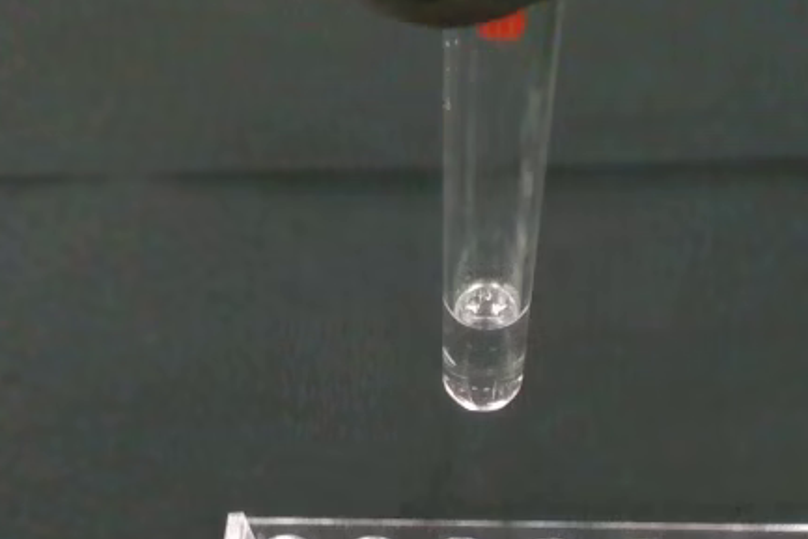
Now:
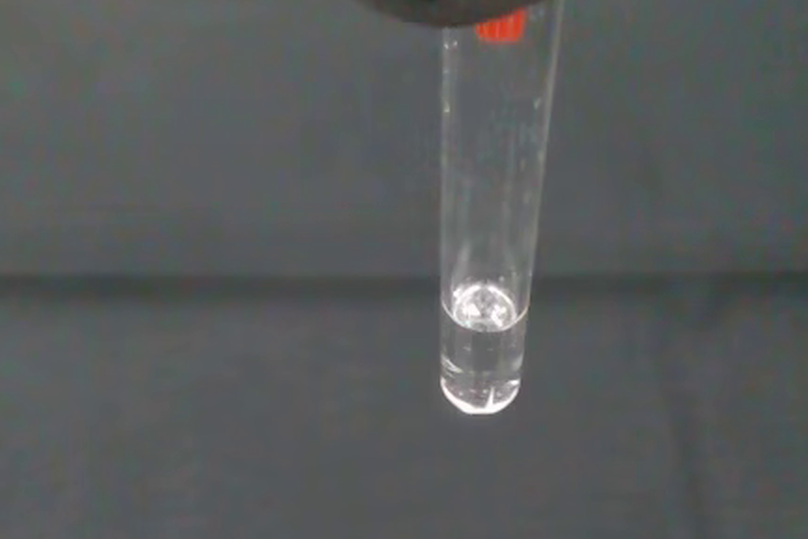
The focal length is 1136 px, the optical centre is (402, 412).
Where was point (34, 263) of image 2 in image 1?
[327, 162]
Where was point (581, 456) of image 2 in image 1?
out of view
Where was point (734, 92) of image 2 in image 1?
out of view
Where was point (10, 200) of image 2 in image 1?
[302, 102]
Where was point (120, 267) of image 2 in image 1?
[410, 163]
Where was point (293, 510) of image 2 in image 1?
[595, 400]
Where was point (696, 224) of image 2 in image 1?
out of view
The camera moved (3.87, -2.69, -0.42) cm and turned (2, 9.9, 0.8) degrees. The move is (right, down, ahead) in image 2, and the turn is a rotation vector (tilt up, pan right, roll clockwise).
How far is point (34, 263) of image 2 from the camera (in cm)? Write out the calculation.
Match in image 1: (327, 162)
Lens distortion: small
Corrected for the turn = (327, 162) rotated by (-2, -9.9, -0.8) degrees = (123, 200)
Parallax in x = 123 - 34 = 89 px
Pixels from centre = 123 - 402 = -279 px
Depth = (focal length * move right - pixels from centre * move ahead) / parallax = (1136 * 3.87 - (-279) * (-0.42)) / 89 = (4396.32 - 117.18) / 89 = 4279.14 / 89 = 48.1 cm
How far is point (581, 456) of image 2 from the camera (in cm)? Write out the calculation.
Match in image 1: out of view, so can't triangulate
Depth by eye ≈ 44.8 cm
